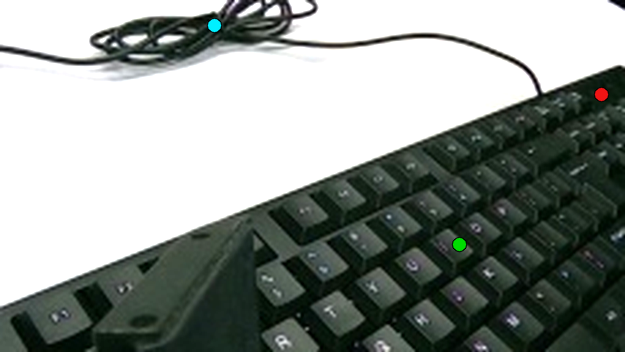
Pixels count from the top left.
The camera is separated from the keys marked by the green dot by 22.4cm.
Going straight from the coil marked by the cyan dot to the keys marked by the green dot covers 18.1cm.
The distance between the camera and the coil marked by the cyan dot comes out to 32.6cm.
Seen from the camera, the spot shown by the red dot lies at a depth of 35.3cm.
